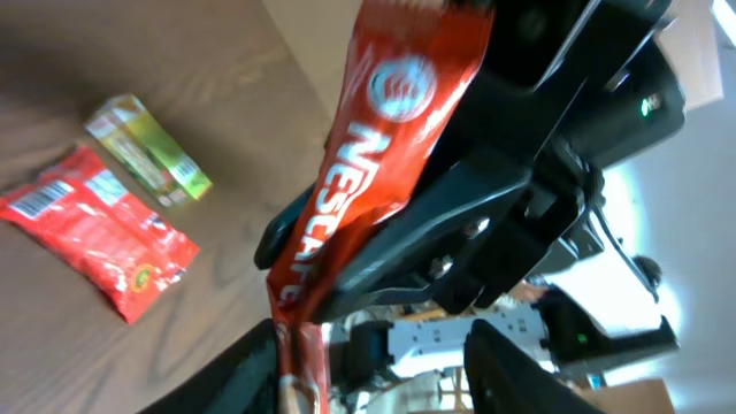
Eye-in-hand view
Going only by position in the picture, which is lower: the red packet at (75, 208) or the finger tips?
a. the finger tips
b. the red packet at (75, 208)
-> a. the finger tips
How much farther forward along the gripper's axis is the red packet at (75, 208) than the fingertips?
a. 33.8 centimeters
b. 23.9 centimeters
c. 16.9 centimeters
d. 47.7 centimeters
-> b. 23.9 centimeters
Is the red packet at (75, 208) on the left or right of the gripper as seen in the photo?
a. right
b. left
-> b. left
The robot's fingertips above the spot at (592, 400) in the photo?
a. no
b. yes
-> b. yes
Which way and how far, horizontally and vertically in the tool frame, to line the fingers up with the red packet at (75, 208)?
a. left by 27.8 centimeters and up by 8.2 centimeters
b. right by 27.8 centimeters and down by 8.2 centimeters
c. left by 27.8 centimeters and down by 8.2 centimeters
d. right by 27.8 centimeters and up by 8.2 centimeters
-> c. left by 27.8 centimeters and down by 8.2 centimeters
